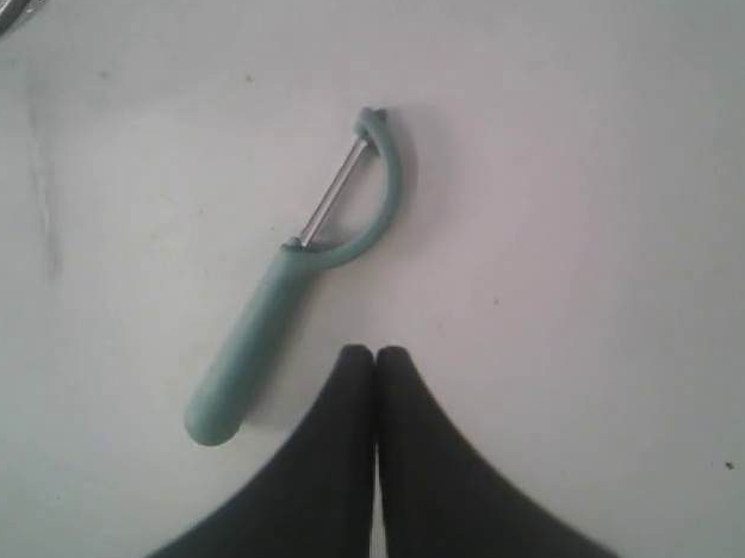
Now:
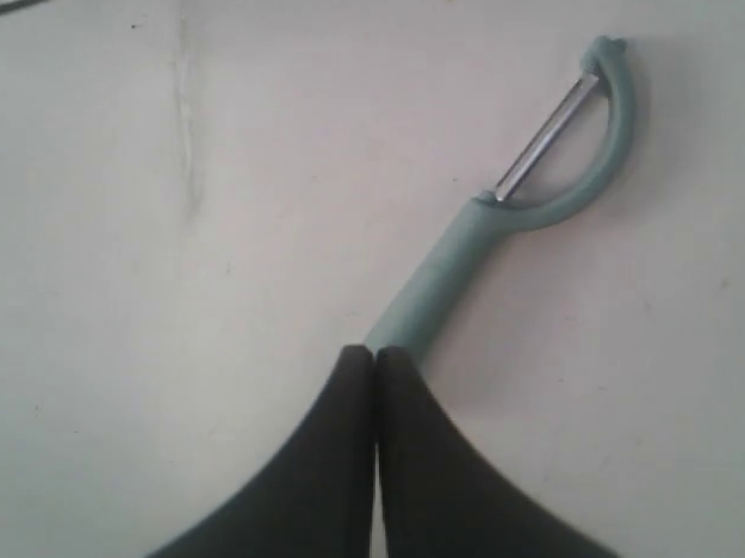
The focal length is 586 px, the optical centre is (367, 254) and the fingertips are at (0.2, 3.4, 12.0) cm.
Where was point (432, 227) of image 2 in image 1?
[254, 270]
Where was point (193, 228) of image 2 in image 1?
[56, 285]
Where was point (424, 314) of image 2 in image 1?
[251, 348]
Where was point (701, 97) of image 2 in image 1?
[452, 152]
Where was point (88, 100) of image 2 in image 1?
out of view
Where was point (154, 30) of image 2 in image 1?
[9, 117]
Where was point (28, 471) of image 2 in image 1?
out of view
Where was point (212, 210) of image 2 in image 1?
[71, 267]
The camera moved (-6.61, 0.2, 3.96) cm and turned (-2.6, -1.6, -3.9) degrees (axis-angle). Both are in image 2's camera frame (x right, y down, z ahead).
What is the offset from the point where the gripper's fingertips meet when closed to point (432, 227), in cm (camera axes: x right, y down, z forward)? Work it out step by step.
Match in image 1: (254, 270)
Lens distortion: small
Without the rotation = (254, 270) rotated by (2.6, 1.6, 3.9) degrees = (271, 236)
Parallax in x = 271 - 432 = -161 px
Pixels from centre = 271 - 367 = -96 px
Depth = (focal length * move right - pixels from centre * move ahead) / parallax = (586 * (-6.61) - (-96) * 3.96) / (-161) = (-3873.46 - (-380.16)) / (-161) = -3493.3 / (-161) = 21.7 cm
Right of the camera = (x - centre x) * depth / focal length = (432 - 367) * 21.7 / 586 = 2.4 cm
Down from the camera = (y - centre y) * depth / focal length = (227 - 254) * 21.7 / 586 = -1.0 cm
Offset = (right, down, depth) - fingertips = (2.4, -1.0, 21.7) - (0.2, 3.4, 12.0) = (2.2, -4.4, 9.7) cm
Between the fingers? no
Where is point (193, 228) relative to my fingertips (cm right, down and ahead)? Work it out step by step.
Match in image 1: (56, 285)
Lens distortion: small
Without the rotation = (56, 285) rotated by (2.6, 1.6, 3.9) degrees = (76, 238)
Parallax in x = 76 - 193 = -117 px
Pixels from centre = 76 - 367 = -291 px
Depth = (focal length * move right - pixels from centre * move ahead) / parallax = (586 * (-6.61) - (-291) * 3.96) / (-117) = (-3873.46 - (-1152.36)) / (-117) = -2721.1 / (-117) = 23.3 cm
Right of the camera = (x - centre x) * depth / focal length = (193 - 367) * 23.3 / 586 = -6.9 cm
Down from the camera = (y - centre y) * depth / focal length = (228 - 254) * 23.3 / 586 = -1.0 cm
Offset = (right, down, depth) - fingertips = (-6.9, -1.0, 23.3) - (0.2, 3.4, 12.0) = (-7.1, -4.4, 11.3) cm
Between the fingers? no
